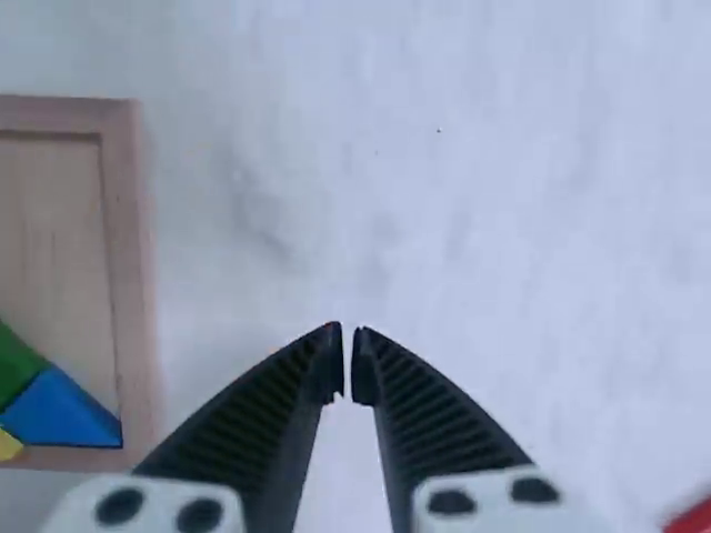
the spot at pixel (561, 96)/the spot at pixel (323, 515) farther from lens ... The spot at pixel (323, 515)
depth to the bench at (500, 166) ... 15.3 cm
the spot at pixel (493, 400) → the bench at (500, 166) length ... 7.7 cm
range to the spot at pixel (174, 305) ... 16.1 cm
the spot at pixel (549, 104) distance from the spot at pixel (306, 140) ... 7.3 cm
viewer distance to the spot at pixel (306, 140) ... 15.1 cm
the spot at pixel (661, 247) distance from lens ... 15.8 cm
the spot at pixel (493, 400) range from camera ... 16.8 cm
